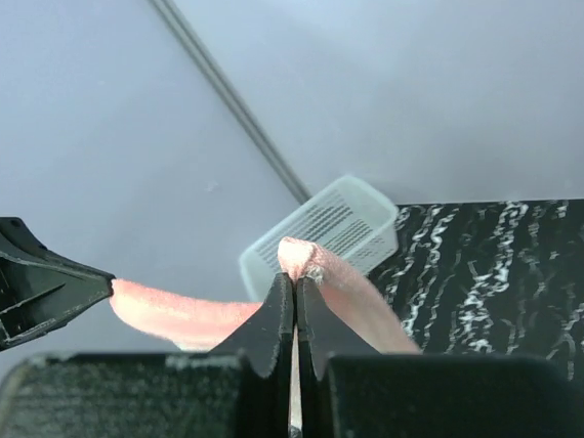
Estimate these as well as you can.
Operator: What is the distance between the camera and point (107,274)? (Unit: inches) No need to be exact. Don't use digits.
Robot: Twelve inches.
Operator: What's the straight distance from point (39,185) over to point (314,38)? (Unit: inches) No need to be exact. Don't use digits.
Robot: Twenty-two inches.
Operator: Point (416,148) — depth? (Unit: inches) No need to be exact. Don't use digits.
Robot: Thirty-two inches.
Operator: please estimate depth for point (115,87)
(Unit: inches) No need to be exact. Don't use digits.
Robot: Thirty-one inches.
